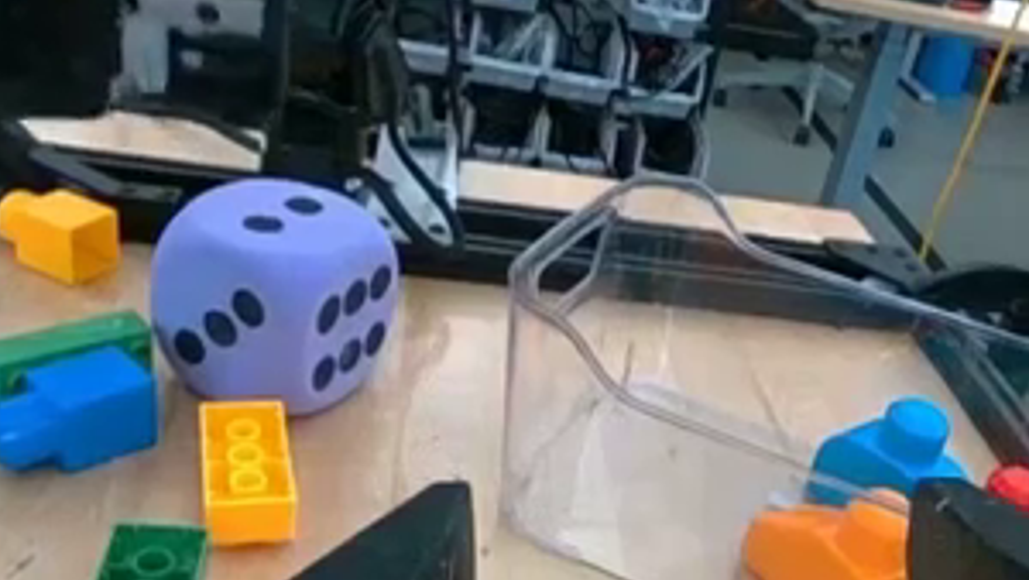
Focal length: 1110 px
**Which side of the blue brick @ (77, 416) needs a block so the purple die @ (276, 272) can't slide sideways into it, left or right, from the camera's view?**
right

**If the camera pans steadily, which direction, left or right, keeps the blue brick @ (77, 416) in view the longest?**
left

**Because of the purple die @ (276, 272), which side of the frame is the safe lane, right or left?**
right

